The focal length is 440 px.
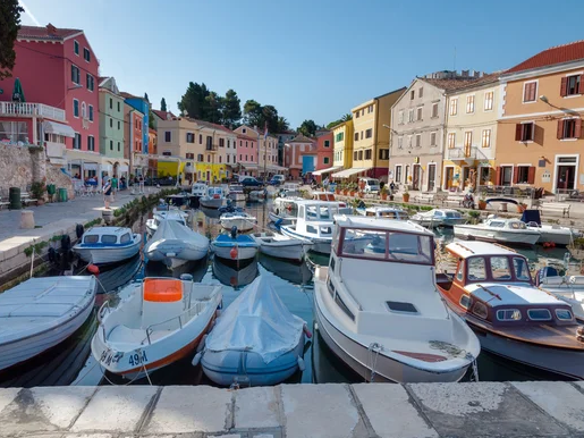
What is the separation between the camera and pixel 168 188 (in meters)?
50.2

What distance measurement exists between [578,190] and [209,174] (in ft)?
178

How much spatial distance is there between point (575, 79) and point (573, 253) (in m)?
14.7

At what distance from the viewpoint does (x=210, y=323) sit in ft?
31.6

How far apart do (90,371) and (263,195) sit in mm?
42660

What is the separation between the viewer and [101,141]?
45638 millimetres

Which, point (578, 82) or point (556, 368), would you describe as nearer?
point (556, 368)

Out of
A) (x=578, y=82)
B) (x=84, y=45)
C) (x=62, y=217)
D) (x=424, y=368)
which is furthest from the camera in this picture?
(x=84, y=45)

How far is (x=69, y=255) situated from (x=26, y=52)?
26.9m

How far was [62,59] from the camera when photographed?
1360 inches

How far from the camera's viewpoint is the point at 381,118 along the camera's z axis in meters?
53.2

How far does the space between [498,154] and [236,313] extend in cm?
3258

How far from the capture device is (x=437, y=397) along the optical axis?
158 inches

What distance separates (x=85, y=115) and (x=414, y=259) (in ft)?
126

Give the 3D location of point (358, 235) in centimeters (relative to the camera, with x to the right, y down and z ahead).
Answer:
(144, 36, 950)

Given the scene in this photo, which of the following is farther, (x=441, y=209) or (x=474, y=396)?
(x=441, y=209)

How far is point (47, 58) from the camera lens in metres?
34.5

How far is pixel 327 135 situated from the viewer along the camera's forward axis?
76.5 m

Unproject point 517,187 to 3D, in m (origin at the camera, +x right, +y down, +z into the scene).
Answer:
(16.40, -2.27, 32.29)

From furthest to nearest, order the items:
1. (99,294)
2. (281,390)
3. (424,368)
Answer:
(99,294) > (424,368) > (281,390)

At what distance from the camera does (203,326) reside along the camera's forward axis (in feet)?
29.9

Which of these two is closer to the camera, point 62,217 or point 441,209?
point 62,217

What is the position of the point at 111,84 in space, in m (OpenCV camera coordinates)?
(-20.86, -15.53, 50.01)
